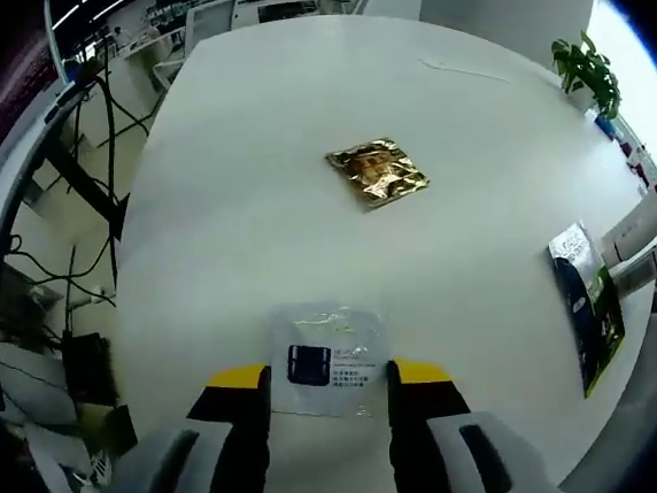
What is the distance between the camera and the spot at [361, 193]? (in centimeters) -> The camera is separated from the spot at [361, 193] by 17.2 cm.
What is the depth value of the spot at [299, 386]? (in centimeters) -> In camera coordinates, the spot at [299, 386] has a depth of 11.7 cm.
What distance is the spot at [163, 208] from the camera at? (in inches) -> From the lens, the spot at [163, 208] is about 6.8 in away.
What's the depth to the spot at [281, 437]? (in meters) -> The spot at [281, 437] sits 0.103 m from the camera.
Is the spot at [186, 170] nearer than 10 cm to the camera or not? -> No
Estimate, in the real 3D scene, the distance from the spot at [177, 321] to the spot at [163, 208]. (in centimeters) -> The direct distance between the spot at [177, 321] and the spot at [163, 208] works out to 10.2 cm.
